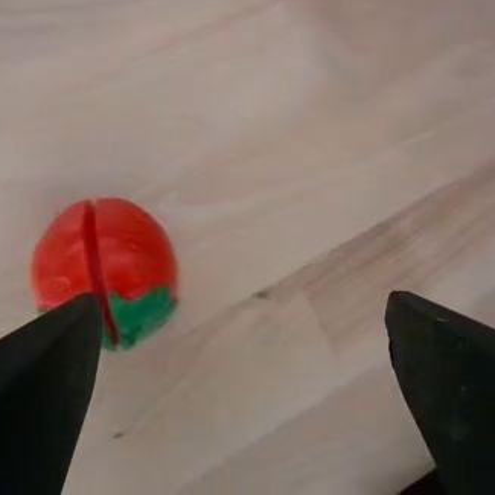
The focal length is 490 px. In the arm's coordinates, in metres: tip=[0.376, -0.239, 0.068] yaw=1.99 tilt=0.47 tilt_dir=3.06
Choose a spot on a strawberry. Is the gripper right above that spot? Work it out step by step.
Strawberry: at (104, 268)
Spot straight below the gripper: (169, 290)
Error right in the picture: about -0.025 m
Error up in the picture: about 0.009 m
Picture right, in the arm's axes = (cos(yaw), sin(yaw)) = (cos(1.99), sin(1.99)) = (-0.407, 0.913)
Picture up, in the arm's axes = (-sin(yaw), cos(yaw)) = (-0.913, -0.407)
Move = error right * picture right + error up * picture up = -0.025 * (-0.407, 0.913) + 0.009 * (-0.913, -0.407) = (0.002, -0.026) m
Target = tip + move = (0.376, -0.239) + (0.002, -0.026) = (0.378, -0.265) m
Length of the move = sqrt(0.002^2 + (-0.026)^2) = 0.026 m
Lined up (within 0.02 m)? 0.026 >= 0.02, so no
